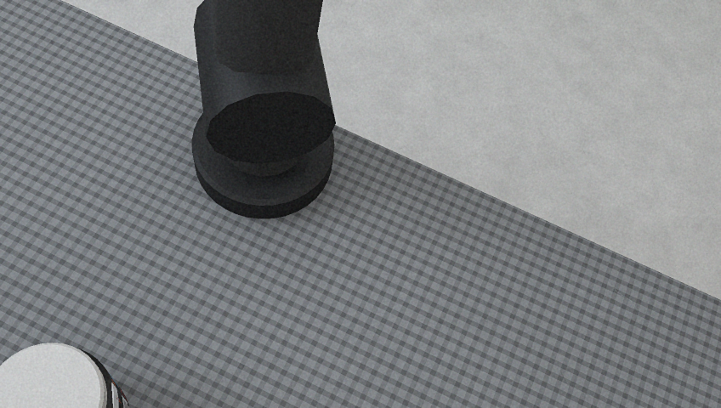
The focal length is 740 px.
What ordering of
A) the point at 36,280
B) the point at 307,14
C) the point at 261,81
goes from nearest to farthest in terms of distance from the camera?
1. the point at 307,14
2. the point at 261,81
3. the point at 36,280

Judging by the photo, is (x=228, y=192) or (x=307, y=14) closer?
(x=307, y=14)

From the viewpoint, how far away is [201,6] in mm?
583

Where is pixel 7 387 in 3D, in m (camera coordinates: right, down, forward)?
(-0.237, 0.123, 0.497)

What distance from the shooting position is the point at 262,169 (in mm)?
650

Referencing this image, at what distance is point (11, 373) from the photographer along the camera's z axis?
1.644 ft

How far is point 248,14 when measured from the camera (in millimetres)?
480

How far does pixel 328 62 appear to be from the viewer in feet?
5.072

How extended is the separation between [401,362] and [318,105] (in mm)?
234

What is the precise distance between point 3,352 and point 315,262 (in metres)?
0.266

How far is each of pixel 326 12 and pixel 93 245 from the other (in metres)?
1.070

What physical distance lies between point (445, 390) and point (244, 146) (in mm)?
264

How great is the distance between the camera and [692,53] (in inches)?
65.71

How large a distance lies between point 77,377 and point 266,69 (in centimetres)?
25.0

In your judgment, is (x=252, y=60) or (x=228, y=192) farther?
(x=228, y=192)

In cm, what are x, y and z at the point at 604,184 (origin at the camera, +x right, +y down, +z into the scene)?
(49.0, -4.0, 148.1)

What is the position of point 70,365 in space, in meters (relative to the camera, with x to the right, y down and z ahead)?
(-0.200, 0.111, 0.508)

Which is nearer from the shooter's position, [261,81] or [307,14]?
[307,14]

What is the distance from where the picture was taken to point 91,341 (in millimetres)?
613

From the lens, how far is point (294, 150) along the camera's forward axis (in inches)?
23.61

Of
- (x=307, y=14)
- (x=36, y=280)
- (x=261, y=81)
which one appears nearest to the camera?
(x=307, y=14)

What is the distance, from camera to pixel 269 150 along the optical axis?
59.3 centimetres

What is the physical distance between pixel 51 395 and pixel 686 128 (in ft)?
4.684
